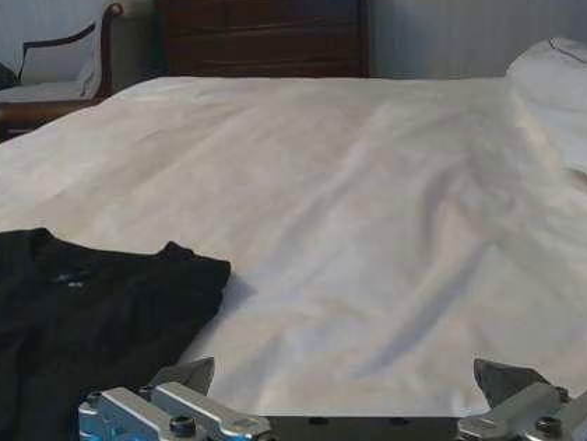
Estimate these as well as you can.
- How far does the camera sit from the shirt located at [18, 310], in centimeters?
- 49 centimeters.
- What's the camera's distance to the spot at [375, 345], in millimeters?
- 409 millimeters.
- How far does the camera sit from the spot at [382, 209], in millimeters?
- 610 millimeters.
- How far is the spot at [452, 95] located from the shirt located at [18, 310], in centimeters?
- 100 centimeters.
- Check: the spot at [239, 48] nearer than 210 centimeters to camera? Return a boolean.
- False
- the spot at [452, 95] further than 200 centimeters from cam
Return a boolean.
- False
